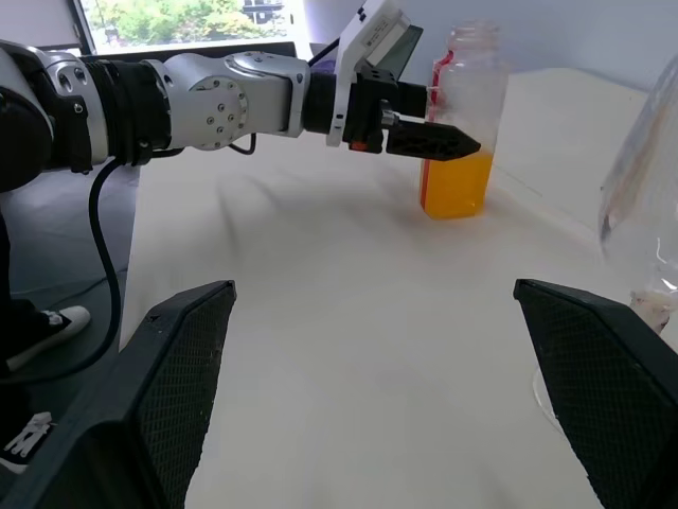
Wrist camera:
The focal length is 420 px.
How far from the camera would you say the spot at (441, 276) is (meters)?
0.318 meters

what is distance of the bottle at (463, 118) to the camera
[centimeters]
32.8 centimeters

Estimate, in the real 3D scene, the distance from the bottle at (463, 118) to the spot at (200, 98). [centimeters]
19.8 centimeters

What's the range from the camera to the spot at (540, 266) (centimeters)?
32.5 centimeters

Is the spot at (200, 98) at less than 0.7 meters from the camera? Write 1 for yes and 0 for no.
1

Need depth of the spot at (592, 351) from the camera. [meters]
0.074 meters

